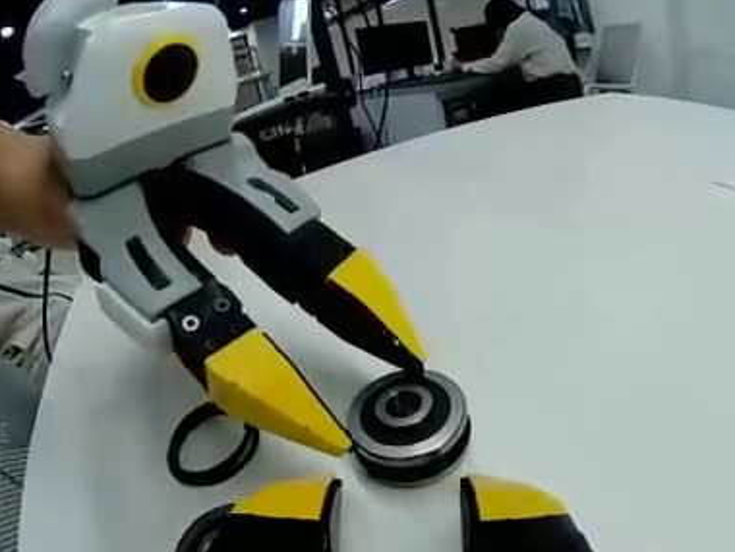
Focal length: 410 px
shallower of the spot at pixel (103, 446) and the spot at pixel (463, 448): the spot at pixel (463, 448)
the spot at pixel (577, 258) z distance from camera: 8.7 inches
distance camera to the spot at pixel (548, 539): 2.4 inches
